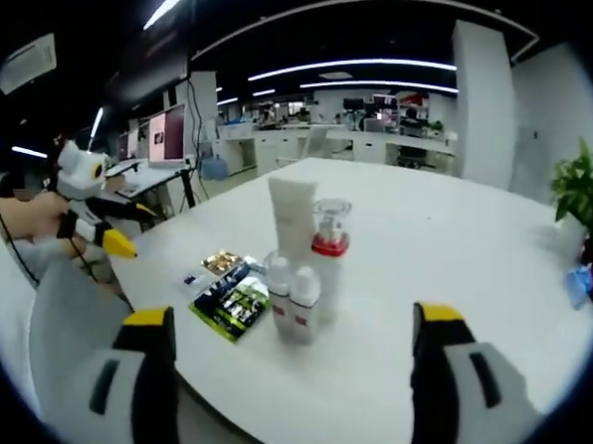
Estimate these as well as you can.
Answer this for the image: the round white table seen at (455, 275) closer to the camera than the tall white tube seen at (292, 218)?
nope
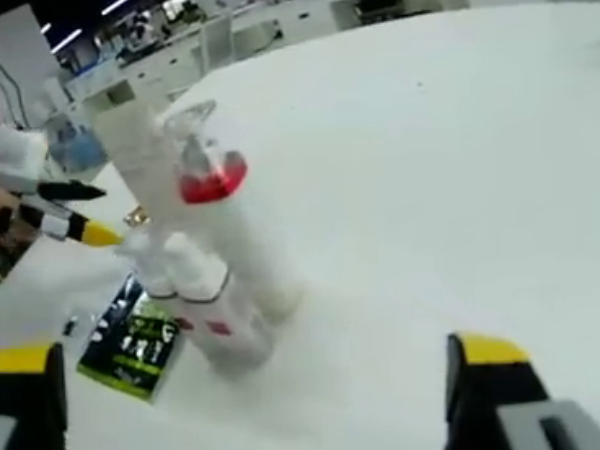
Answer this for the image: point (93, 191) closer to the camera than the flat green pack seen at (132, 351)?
nope
